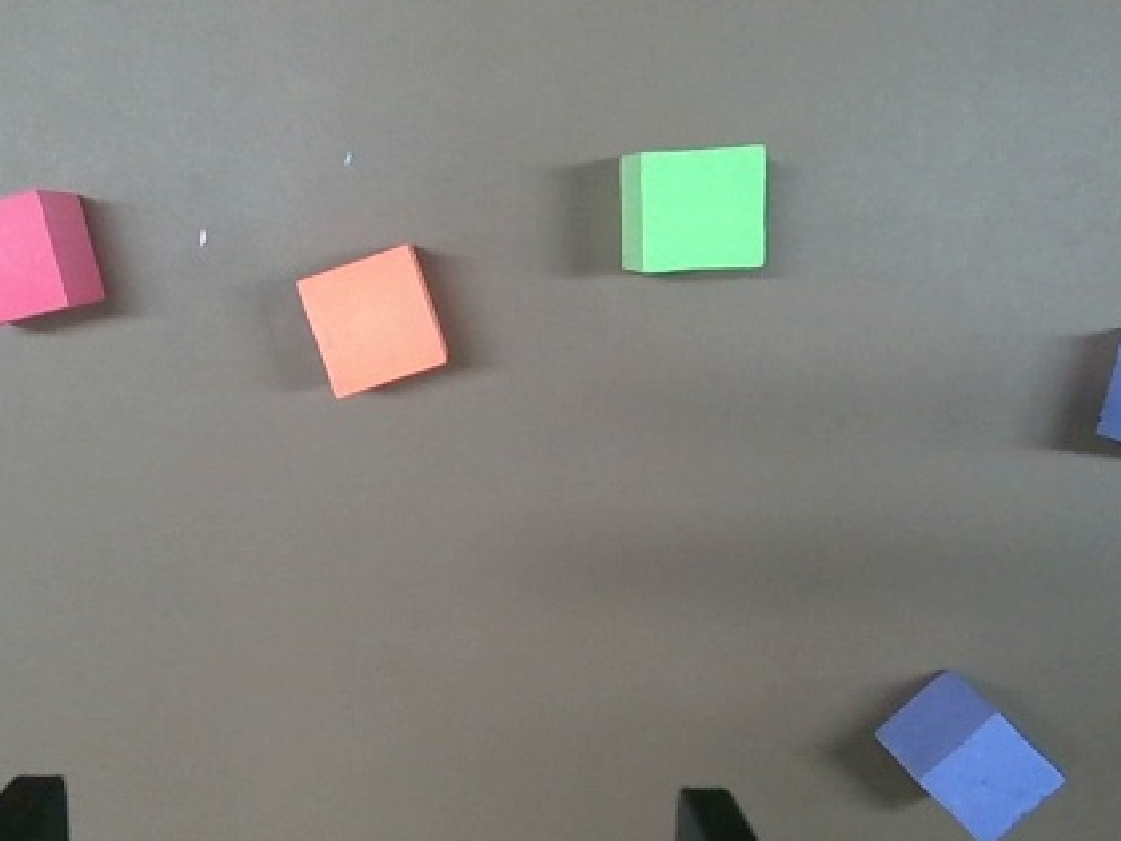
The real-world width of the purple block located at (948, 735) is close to 0.06 m.
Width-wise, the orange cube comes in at 0.06 m.
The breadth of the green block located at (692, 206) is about 0.07 m.
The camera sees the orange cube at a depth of 0.51 m.
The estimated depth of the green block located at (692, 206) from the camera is 0.51 m.
